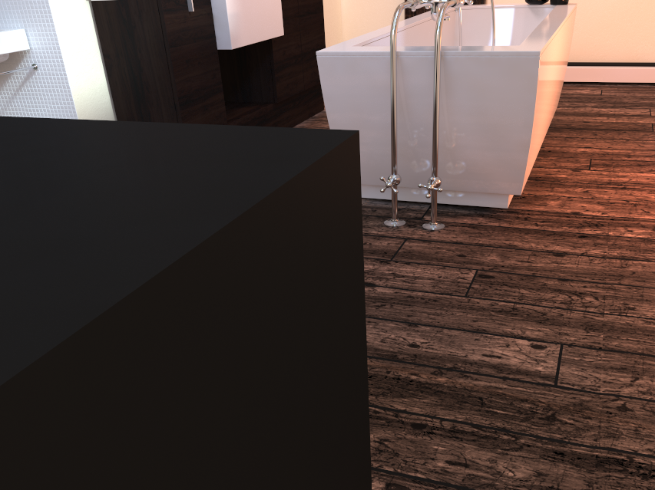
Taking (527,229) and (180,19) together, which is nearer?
(527,229)

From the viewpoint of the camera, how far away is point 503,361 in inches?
69.4

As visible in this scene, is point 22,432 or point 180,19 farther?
point 180,19

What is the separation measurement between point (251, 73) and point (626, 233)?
2.43 m

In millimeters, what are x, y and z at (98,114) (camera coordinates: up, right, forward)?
(607, -1066, 3215)

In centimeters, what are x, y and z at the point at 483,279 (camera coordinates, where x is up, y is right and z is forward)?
(-11, 51, 221)

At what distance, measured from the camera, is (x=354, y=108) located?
2.66 metres

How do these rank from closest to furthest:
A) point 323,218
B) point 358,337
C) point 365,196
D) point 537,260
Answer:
point 323,218 < point 358,337 < point 537,260 < point 365,196

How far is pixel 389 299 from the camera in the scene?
83.4 inches

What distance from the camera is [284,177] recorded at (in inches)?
26.9

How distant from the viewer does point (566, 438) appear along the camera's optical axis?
147 centimetres

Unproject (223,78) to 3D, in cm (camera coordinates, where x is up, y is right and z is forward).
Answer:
(101, -63, 418)

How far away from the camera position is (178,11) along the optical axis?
3.10 m

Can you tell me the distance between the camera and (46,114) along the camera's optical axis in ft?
10.3

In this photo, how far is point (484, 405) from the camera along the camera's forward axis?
160 cm

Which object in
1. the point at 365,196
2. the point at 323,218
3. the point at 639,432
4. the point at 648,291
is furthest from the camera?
the point at 365,196

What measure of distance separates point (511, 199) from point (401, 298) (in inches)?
37.5

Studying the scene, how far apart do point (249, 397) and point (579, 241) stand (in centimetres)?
208

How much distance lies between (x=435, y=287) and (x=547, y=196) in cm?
102

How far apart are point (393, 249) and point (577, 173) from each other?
1.24 meters

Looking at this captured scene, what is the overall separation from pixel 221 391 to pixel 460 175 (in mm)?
2241

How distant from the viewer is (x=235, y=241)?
1.92 ft

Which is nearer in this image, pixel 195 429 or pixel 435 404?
pixel 195 429
